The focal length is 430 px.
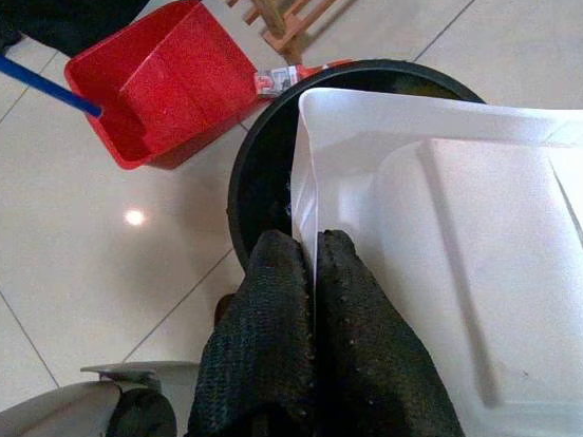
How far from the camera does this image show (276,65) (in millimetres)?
682

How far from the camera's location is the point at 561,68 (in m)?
0.58

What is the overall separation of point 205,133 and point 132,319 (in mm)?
340

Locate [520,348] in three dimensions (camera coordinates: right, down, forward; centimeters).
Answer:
(4.7, 2.7, 9.0)

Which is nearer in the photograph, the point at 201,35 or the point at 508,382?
the point at 508,382

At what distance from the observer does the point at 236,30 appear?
70.8 cm

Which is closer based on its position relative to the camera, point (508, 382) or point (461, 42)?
point (508, 382)

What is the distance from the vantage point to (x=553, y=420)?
3.37 inches

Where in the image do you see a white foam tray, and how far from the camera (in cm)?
[464,248], 10.1 cm

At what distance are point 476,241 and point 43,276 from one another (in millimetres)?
857

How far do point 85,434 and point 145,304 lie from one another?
44.4 centimetres

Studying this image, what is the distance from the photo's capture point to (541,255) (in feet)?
0.34

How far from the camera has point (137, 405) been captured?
33.0 cm

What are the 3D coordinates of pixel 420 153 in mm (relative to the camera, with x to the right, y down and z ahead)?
(35, -18, 118)

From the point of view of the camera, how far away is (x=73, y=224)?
77.4cm

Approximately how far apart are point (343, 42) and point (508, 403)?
65.1cm

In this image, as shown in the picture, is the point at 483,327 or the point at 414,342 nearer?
the point at 414,342

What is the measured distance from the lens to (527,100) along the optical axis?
1.920 feet
